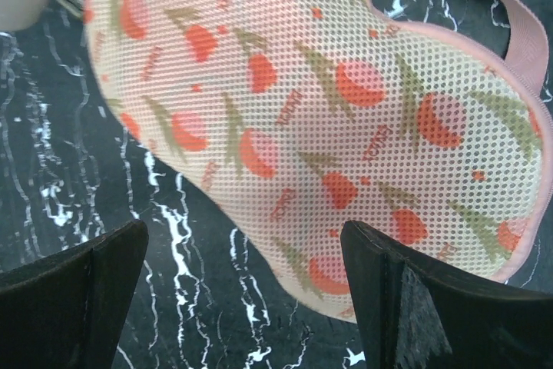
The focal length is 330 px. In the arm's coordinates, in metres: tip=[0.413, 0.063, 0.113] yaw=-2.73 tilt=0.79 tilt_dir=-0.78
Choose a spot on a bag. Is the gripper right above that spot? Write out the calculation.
Bag: pixel (336, 114)
Going straight down, the gripper lands at: (273, 205)
Error right in the image ≈ 0.033 m
Error up in the image ≈ 0.051 m
Image right, in the arm's axes = (cos(yaw), sin(yaw)) = (cos(-2.73), sin(-2.73)) = (-0.916, -0.400)
Image up, in the arm's axes = (-sin(yaw), cos(yaw)) = (0.400, -0.916)
Move = error right · image right + error up · image up = 0.033 · (-0.916, -0.400) + 0.051 · (0.400, -0.916) = (-0.010, -0.060) m
Goal = tip + move = (0.413, 0.063) + (-0.010, -0.060) = (0.403, 0.003) m
Distance to move = √((-0.010)² + (-0.060)²) = 0.061 m
Lined up (within 0.02 m)? 0.061 ≥ 0.02, so no
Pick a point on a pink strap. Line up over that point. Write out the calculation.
Pink strap: pixel (526, 57)
Going straight down, the gripper lands at: (273, 205)
Error right in the image ≈ 0.132 m
Error up in the image ≈ 0.084 m
Image right, in the arm's axes = (cos(yaw), sin(yaw)) = (cos(-2.73), sin(-2.73)) = (-0.916, -0.400)
Image up, in the arm's axes = (-sin(yaw), cos(yaw)) = (0.400, -0.916)
Move = error right · image right + error up · image up = 0.132 · (-0.916, -0.400) + 0.084 · (0.400, -0.916) = (-0.087, -0.130) m
Goal = tip + move = (0.413, 0.063) + (-0.087, -0.130) = (0.326, -0.067) m
Distance to move = √((-0.087)² + (-0.130)²) = 0.156 m
Lined up to begin with (within 0.02 m)? 0.156 ≥ 0.02, so no
